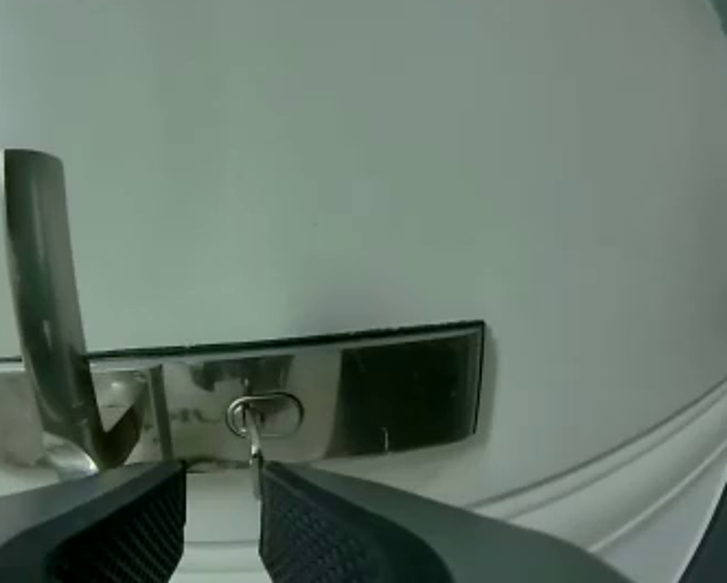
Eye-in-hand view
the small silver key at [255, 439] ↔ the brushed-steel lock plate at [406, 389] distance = 8.2 centimetres
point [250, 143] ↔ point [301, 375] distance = 11.5 centimetres
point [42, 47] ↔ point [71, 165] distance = 8.1 centimetres
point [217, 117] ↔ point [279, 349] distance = 11.7 centimetres
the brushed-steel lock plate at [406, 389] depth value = 17.7 centimetres
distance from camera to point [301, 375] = 15.4 centimetres
